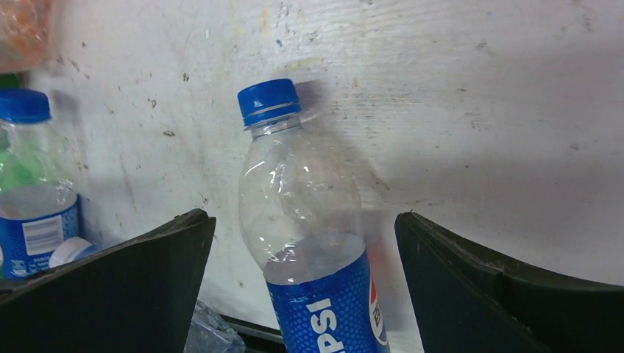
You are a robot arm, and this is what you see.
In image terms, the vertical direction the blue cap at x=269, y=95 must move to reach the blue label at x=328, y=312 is down.
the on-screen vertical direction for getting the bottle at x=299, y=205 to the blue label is down
